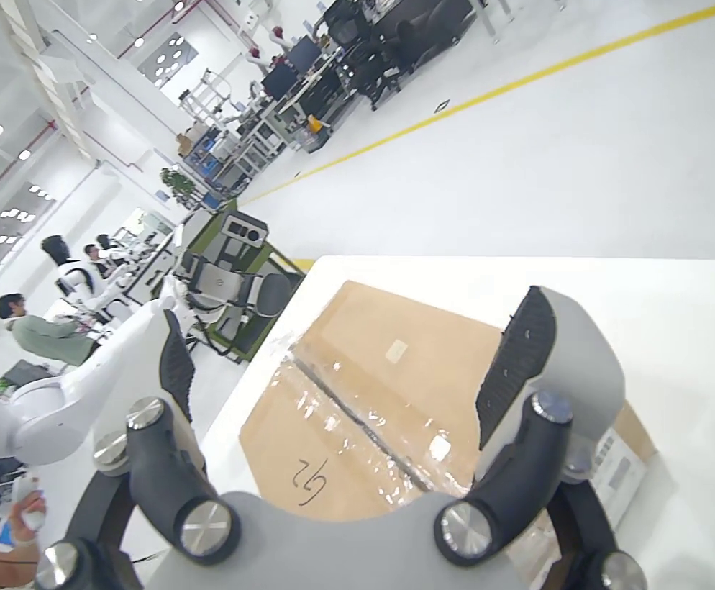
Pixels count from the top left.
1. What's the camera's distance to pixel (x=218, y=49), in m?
About 5.73 metres
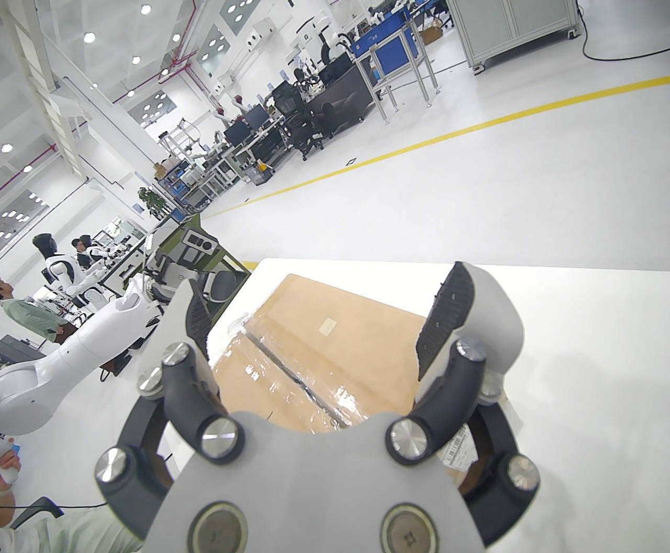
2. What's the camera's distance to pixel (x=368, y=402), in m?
About 0.22 metres
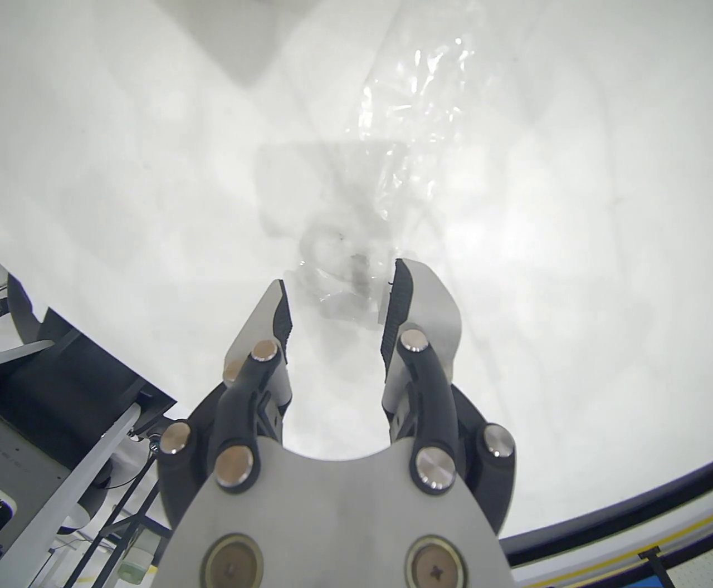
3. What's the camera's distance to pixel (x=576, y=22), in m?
About 0.08 metres
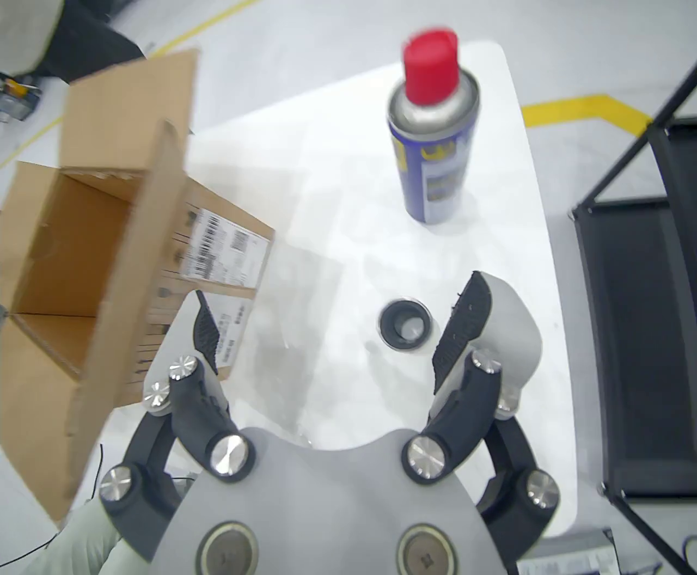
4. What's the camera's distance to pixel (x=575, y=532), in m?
About 0.61 metres
